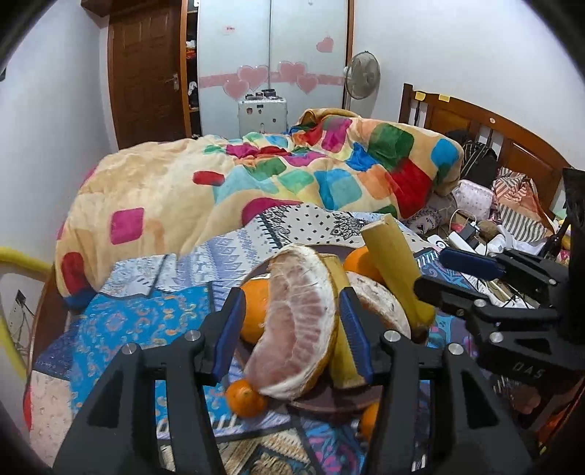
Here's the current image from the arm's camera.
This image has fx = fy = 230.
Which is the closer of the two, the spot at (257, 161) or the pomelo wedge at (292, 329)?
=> Should be the pomelo wedge at (292, 329).
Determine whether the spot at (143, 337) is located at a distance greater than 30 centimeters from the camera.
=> no
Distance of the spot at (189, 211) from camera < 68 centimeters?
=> yes
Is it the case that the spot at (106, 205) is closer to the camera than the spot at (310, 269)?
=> no
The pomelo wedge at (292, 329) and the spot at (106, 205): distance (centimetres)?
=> Just about 54.3 centimeters.
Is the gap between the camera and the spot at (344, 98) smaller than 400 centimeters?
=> yes
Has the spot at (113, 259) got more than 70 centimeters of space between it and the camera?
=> no
